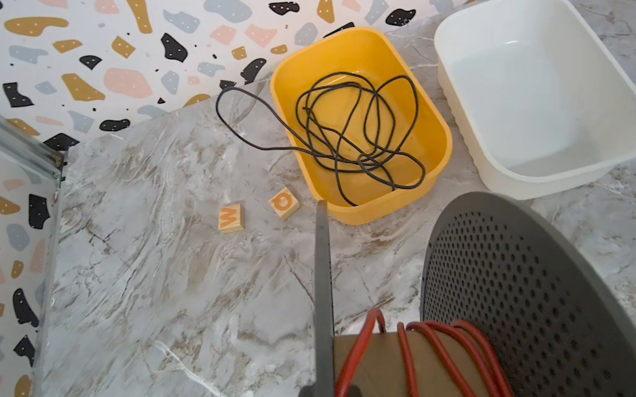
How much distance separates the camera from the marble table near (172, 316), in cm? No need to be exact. 41cm
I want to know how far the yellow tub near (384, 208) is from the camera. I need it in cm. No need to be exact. 37cm
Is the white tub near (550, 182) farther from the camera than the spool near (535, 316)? yes
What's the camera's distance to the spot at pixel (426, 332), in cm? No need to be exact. 13cm
